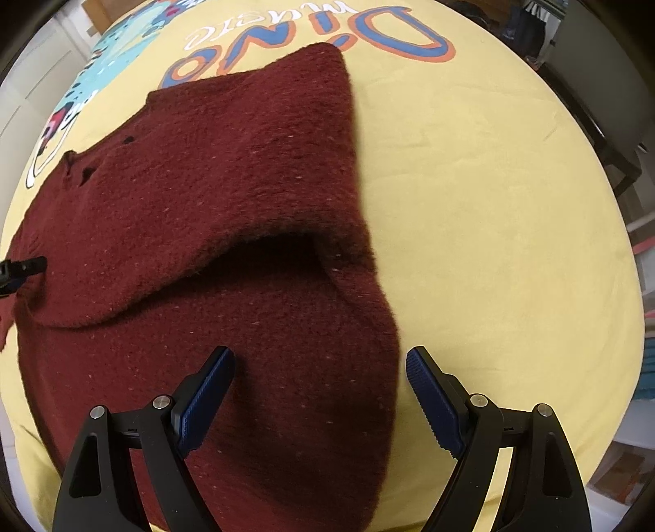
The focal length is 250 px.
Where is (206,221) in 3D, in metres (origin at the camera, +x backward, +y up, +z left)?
(-0.119, 0.029, 0.060)

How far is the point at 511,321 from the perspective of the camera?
11.5cm

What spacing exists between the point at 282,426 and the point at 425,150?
18.1 cm

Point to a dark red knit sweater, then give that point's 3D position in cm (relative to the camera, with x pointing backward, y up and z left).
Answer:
(229, 229), at (-11.2, 2.3, 4.4)

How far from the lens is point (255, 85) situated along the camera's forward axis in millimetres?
135

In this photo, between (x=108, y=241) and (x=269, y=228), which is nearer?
(x=269, y=228)

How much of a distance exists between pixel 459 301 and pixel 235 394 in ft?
0.424

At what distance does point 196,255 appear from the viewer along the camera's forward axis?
0.118 m

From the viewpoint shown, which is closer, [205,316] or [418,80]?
[205,316]

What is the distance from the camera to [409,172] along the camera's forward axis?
0.444ft

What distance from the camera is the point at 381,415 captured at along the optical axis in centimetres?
11.2

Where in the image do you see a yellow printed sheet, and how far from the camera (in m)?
[491,213], 0.127 m

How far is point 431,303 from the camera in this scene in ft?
0.401

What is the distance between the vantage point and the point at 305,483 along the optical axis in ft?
0.353

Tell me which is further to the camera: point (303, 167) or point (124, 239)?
point (124, 239)

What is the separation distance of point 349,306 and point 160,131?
0.197m

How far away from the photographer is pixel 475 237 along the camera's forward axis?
0.126 meters

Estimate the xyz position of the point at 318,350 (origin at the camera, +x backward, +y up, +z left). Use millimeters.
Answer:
(-120, -35, 2)

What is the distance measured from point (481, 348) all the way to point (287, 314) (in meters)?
0.107
